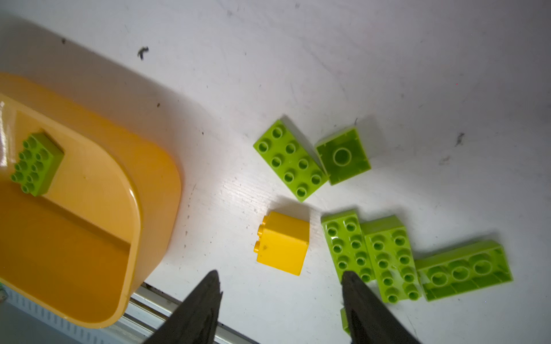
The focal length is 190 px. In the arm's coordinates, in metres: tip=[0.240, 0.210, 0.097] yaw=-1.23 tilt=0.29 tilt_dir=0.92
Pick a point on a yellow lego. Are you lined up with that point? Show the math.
Yellow lego: pixel (284, 232)
Where the gripper would land: (292, 205)
Offset right in the image ≈ -0.004 m
Offset up in the image ≈ -0.011 m
Image right, in the arm's axes = (cos(yaw), sin(yaw)) = (cos(-1.23), sin(-1.23)) = (0.334, -0.942)
Image up, in the arm's axes = (-sin(yaw), cos(yaw)) = (0.942, 0.334)
Move = offset right × image right + offset up × image up = -0.004 × (0.334, -0.942) + (-0.011) × (0.942, 0.334) = (-0.012, 0.000) m
Goal = tip + move = (0.240, 0.210) + (-0.012, 0.000) = (0.228, 0.210) m
Distance to move = √((-0.012)² + 0.000²) = 0.012 m
Lined up (within 0.02 m)? 0.012 < 0.02, so yes
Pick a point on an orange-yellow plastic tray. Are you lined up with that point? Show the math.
Orange-yellow plastic tray: pixel (85, 238)
Where the gripper would land: (292, 205)
Offset right in the image ≈ -0.232 m
Offset up in the image ≈ -0.049 m
Image right, in the arm's axes = (cos(yaw), sin(yaw)) = (cos(-1.23), sin(-1.23)) = (0.334, -0.942)
Image up, in the arm's axes = (-sin(yaw), cos(yaw)) = (0.942, 0.334)
Move = offset right × image right + offset up × image up = -0.232 × (0.334, -0.942) + (-0.049) × (0.942, 0.334) = (-0.124, 0.202) m
Goal = tip + move = (0.240, 0.210) + (-0.124, 0.202) = (0.116, 0.412) m
Distance to move = √((-0.124)² + 0.202²) = 0.237 m
Lined up (within 0.02 m)? 0.237 ≥ 0.02, so no
